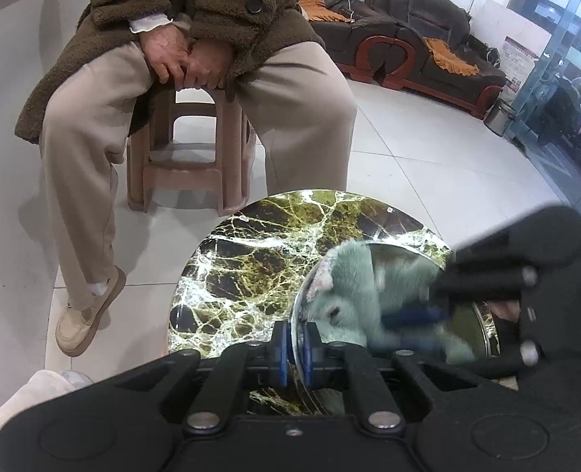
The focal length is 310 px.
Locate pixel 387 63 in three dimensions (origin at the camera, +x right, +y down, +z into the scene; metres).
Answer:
(0.626, -1.146, 1.715)

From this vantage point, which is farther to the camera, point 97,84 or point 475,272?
point 97,84

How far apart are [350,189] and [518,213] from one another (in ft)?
3.47

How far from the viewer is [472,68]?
177.4cm

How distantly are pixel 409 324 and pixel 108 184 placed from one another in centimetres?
52.8

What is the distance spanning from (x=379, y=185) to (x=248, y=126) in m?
0.57

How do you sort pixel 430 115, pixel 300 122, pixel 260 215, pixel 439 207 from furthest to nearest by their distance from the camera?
pixel 430 115 → pixel 439 207 → pixel 300 122 → pixel 260 215

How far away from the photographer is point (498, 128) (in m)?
2.02

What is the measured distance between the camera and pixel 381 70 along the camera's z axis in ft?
5.90

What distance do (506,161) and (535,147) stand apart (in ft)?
2.78

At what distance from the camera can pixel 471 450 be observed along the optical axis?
0.04 m

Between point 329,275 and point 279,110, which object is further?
point 279,110

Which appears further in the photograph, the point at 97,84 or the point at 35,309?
the point at 35,309

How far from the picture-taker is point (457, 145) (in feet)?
5.25

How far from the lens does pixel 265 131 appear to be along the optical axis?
565 mm

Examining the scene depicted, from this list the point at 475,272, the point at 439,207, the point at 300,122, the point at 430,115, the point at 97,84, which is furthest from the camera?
the point at 430,115

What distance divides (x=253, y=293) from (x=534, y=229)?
0.19 metres

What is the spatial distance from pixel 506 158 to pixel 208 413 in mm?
2438

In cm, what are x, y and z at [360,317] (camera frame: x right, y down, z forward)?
(4.0, 4.6, 17.0)

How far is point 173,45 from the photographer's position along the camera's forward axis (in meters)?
0.46

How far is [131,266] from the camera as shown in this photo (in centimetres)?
73.9

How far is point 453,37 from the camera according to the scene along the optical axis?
1.86 m

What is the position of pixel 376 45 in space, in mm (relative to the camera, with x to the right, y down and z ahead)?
(528, -1214, 1610)
